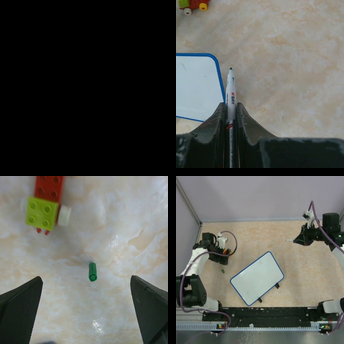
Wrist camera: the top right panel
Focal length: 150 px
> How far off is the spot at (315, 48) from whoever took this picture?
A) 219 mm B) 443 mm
B) 443 mm
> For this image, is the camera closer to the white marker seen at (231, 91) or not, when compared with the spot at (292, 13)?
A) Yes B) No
A) Yes
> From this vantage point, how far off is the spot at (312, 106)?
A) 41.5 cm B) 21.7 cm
A) 41.5 cm
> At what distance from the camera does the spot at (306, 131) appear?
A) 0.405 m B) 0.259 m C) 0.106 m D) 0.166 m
A) 0.405 m
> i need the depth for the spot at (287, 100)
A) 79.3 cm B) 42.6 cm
B) 42.6 cm
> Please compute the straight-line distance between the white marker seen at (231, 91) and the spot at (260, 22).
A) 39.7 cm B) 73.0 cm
A) 39.7 cm
